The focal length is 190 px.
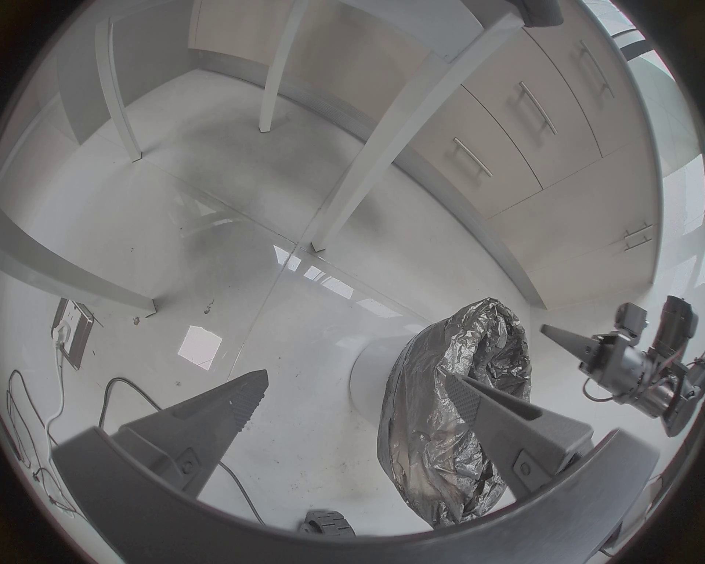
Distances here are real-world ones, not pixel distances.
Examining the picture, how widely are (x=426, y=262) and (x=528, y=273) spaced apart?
59.3 cm

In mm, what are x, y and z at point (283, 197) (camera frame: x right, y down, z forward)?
(-151, -183, 376)

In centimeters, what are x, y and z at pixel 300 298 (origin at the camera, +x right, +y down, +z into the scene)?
(-9.7, 3.0, 34.3)

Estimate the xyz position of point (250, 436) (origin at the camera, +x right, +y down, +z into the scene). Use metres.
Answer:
(-0.174, 0.260, 0.240)

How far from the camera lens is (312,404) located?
0.302 metres

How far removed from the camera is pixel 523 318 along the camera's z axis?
2.728 ft

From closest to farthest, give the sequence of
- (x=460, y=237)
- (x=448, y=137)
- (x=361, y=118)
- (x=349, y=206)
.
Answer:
(x=349, y=206)
(x=448, y=137)
(x=361, y=118)
(x=460, y=237)

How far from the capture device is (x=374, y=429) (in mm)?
337

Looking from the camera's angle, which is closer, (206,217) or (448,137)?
(206,217)

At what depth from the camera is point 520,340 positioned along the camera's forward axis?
0.218 m

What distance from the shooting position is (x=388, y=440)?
5.64 inches

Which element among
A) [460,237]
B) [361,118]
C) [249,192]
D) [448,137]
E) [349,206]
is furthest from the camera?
[460,237]

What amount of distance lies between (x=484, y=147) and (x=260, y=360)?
713 millimetres

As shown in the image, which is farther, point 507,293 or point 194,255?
point 507,293

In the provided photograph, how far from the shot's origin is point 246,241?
322mm

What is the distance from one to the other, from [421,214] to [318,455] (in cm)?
68.5

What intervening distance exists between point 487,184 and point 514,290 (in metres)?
0.679

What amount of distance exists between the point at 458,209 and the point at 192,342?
0.854 meters

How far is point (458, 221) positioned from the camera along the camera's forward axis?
2.244 feet

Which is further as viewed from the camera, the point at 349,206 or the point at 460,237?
the point at 460,237

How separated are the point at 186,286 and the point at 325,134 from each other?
55.1 cm

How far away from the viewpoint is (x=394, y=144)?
6.08 inches

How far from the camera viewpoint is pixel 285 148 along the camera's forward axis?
0.409m
